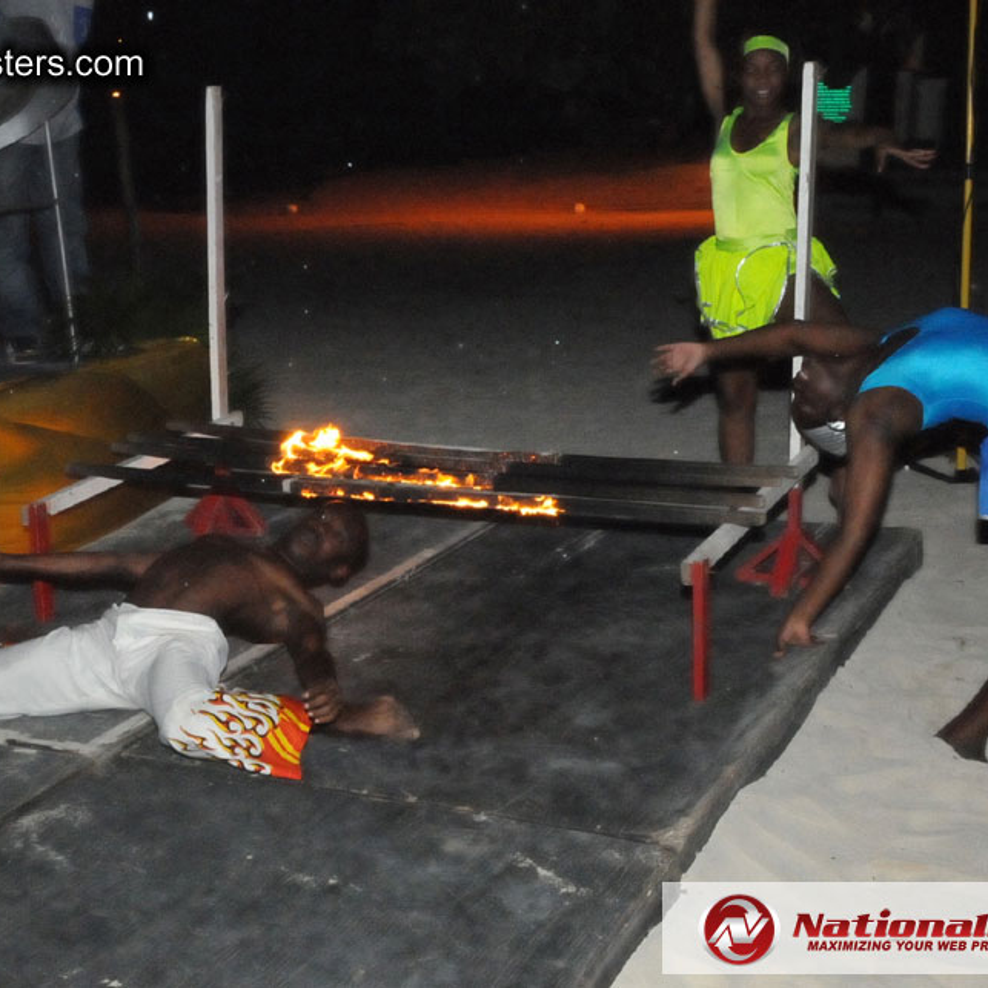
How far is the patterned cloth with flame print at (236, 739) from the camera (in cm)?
372.9
